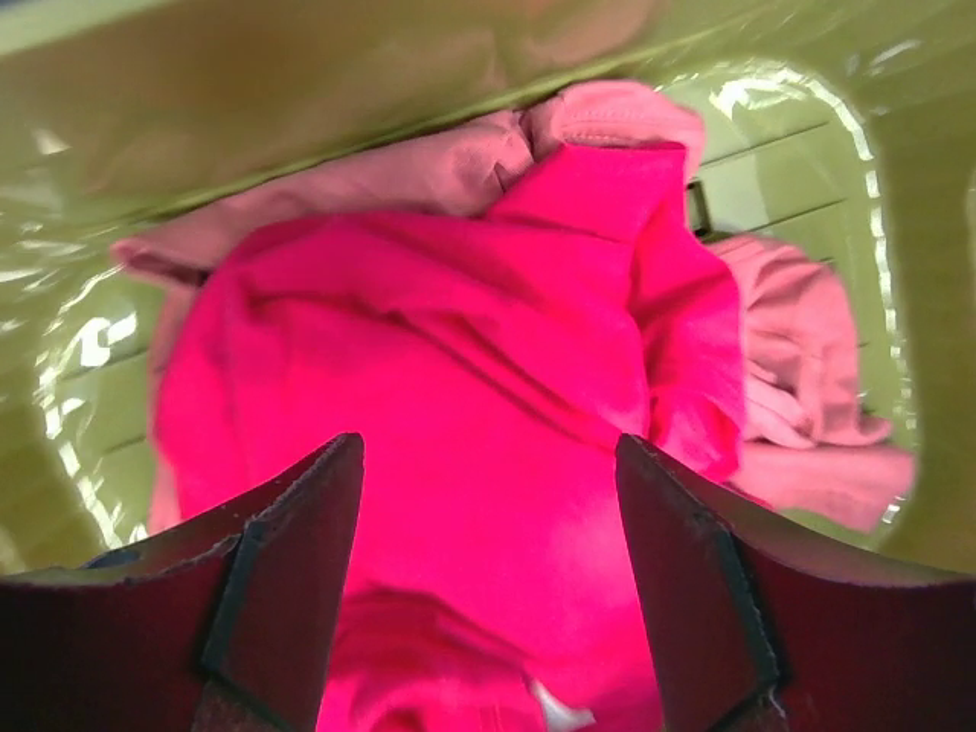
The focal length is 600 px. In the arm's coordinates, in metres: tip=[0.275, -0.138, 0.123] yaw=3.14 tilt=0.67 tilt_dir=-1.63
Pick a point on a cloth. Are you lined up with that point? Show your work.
Cloth: pixel (493, 346)
Going straight down, the gripper lands at: (484, 421)
Offset right in the picture ~ 0.003 m
Offset up in the picture ~ 0.022 m
Picture right, in the arm's axes = (cos(yaw), sin(yaw)) = (cos(3.14), sin(3.14)) = (-1.000, 0.002)
Picture up, in the arm's axes = (-sin(yaw), cos(yaw)) = (-0.002, -1.000)
Move = offset right * picture right + offset up * picture up = 0.003 * (-1.000, 0.002) + 0.022 * (-0.002, -1.000) = (-0.003, -0.022) m
Target = tip + move = (0.275, -0.138) + (-0.003, -0.022) = (0.272, -0.160) m
Distance to move = sqrt((-0.003)**2 + (-0.022)**2) = 0.022 m
Lined up (within 0.02 m)? 0.022 >= 0.02, so no
